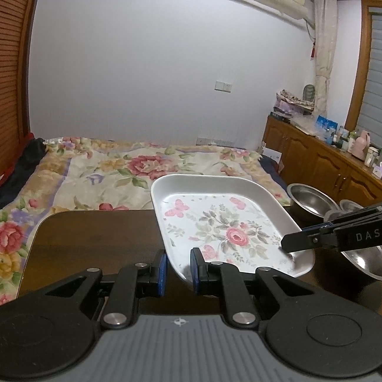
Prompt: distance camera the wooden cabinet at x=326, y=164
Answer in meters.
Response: 1.479 meters.

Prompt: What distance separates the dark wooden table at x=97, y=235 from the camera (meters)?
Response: 0.284 meters.

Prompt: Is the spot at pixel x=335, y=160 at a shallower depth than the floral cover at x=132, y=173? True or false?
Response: False.

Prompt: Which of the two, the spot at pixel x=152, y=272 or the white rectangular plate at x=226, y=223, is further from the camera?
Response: The white rectangular plate at x=226, y=223.

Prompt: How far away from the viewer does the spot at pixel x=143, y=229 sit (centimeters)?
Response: 31.3 centimeters.

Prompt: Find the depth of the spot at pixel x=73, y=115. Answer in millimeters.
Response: 1752 millimeters.

